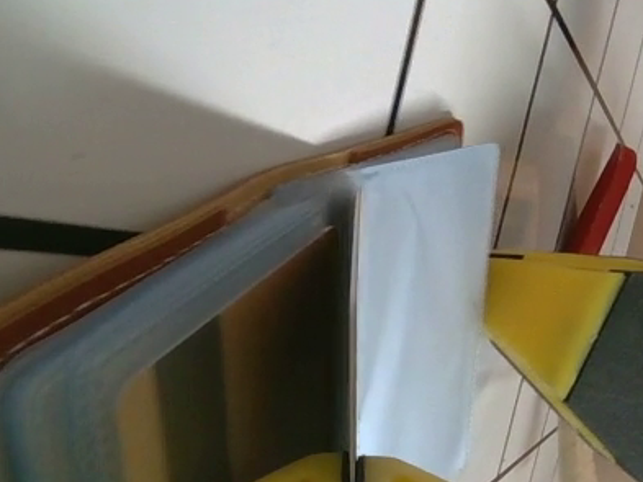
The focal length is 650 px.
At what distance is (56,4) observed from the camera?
2.89 inches

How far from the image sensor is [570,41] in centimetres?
25.4

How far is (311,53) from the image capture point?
0.377 ft

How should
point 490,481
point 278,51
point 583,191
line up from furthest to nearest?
1. point 583,191
2. point 490,481
3. point 278,51

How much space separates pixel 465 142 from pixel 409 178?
0.183 feet

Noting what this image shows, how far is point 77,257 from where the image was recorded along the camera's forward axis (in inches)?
3.28

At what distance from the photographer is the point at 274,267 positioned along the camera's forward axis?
0.351 feet

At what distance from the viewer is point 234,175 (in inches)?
4.13

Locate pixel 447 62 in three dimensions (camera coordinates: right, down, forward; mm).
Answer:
(32, -45, 162)

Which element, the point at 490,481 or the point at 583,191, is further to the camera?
the point at 583,191

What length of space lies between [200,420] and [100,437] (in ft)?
0.06

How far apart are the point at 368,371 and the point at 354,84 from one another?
2.35 inches

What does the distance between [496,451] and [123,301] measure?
0.26m

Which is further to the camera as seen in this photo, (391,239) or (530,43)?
(530,43)

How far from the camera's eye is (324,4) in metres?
0.11

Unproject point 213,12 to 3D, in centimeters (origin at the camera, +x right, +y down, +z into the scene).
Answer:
(-1.5, -3.3, 9.3)

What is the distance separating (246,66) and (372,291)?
5.4 cm

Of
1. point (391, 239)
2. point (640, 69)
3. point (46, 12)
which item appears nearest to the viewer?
point (46, 12)

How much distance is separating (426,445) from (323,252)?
7.3cm

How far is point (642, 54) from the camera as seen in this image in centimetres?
40.6

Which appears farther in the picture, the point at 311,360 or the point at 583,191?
the point at 583,191

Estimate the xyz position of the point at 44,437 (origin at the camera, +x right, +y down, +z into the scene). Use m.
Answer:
(-0.030, 0.022, 0.071)

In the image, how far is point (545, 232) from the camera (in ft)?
0.95
